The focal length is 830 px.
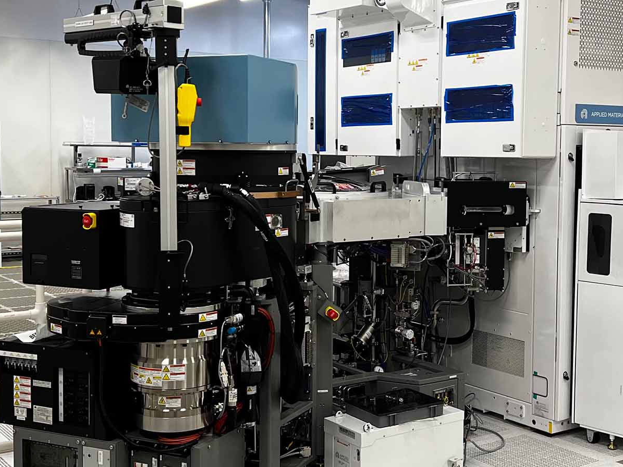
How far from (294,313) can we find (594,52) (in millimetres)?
2212

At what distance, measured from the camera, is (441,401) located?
405cm

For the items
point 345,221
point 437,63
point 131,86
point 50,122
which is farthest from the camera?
point 50,122

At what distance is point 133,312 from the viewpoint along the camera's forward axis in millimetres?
3366

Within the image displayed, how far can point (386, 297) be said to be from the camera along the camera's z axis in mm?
4668

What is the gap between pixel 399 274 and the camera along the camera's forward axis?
4675 millimetres

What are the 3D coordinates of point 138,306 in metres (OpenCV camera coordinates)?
(-0.72, 0.30, 3.48)

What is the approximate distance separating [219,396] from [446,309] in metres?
2.19

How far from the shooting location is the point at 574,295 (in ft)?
14.8

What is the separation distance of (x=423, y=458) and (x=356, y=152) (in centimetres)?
216

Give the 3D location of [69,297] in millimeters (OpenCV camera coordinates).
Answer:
(-1071, 281, 3695)

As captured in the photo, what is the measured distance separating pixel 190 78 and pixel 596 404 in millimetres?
2701

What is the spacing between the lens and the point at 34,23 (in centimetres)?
1129

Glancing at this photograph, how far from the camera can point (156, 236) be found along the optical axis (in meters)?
3.22

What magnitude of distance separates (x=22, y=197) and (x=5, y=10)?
2519 mm

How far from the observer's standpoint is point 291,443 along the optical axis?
3.98m

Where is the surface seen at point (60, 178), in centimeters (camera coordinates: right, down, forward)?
(-348, -76, 1153)

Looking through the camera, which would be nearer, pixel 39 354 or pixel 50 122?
pixel 39 354

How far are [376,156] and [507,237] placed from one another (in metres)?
1.14

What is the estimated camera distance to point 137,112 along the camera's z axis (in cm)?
359

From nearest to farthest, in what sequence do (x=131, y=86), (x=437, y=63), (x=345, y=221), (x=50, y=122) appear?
(x=131, y=86) < (x=345, y=221) < (x=437, y=63) < (x=50, y=122)

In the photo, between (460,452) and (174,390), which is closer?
(174,390)

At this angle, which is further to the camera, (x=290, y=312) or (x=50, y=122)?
(x=50, y=122)
